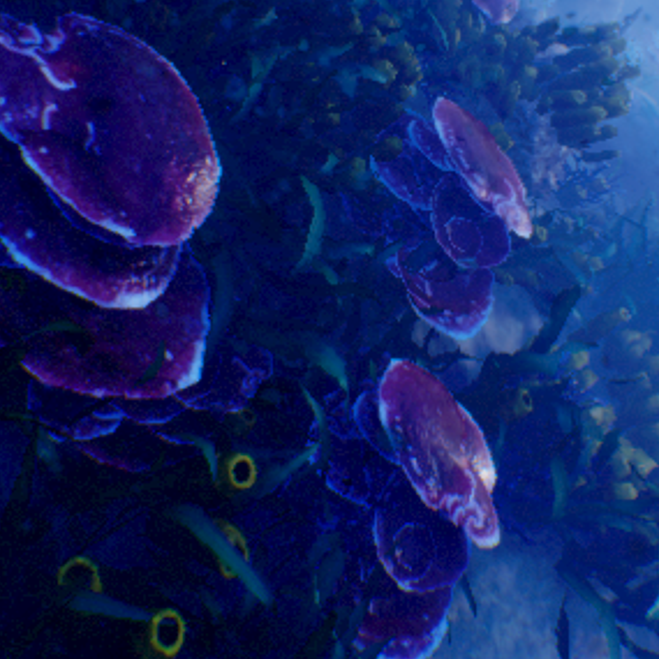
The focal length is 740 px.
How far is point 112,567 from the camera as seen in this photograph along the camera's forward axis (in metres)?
3.63

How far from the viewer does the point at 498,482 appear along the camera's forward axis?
480 centimetres

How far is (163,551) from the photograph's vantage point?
3787 mm

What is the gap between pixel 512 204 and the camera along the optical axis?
188 inches

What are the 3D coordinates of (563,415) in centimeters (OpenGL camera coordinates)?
(154, -53, -488)

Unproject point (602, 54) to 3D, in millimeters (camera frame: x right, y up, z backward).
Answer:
(2639, 2641, -6506)

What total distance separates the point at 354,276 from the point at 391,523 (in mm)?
1505

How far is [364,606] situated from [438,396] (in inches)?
41.8

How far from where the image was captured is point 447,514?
3.88 metres

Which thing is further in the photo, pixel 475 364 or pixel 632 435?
pixel 632 435

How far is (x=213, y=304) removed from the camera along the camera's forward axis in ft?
13.2

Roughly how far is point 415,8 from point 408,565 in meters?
4.00

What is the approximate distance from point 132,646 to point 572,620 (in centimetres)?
322

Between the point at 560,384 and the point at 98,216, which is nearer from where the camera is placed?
the point at 98,216

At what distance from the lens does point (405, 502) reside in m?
4.01

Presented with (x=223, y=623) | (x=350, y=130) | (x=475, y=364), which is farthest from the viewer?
(x=475, y=364)

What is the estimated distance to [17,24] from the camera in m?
3.31

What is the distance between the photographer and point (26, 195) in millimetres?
2933

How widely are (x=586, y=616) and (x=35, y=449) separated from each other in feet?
12.7

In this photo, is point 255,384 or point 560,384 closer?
point 255,384

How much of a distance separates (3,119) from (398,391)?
2239mm

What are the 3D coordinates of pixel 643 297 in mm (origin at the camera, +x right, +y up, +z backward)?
(3159, 326, -7146)

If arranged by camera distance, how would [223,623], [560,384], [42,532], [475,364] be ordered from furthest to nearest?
[475,364] > [560,384] > [223,623] > [42,532]
